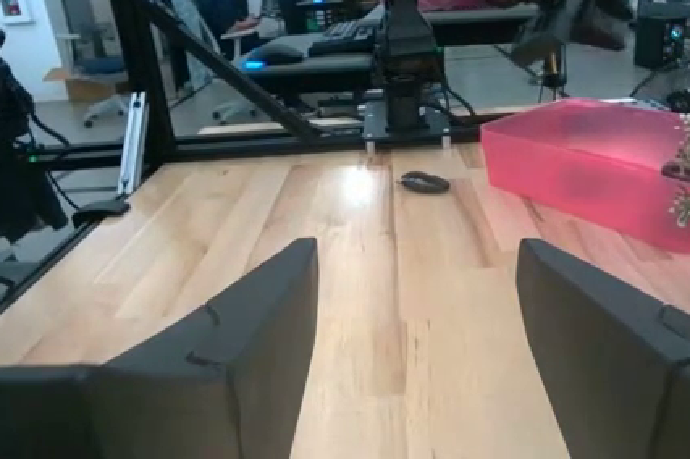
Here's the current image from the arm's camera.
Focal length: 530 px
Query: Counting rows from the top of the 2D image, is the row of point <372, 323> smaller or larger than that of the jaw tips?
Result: larger
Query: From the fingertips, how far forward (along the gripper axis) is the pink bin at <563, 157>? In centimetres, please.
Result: 38.2 cm
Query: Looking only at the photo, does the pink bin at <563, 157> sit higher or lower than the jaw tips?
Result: higher
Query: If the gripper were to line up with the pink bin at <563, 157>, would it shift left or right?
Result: right
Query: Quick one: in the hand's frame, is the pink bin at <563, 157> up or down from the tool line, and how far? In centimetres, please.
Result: 10.8 cm down
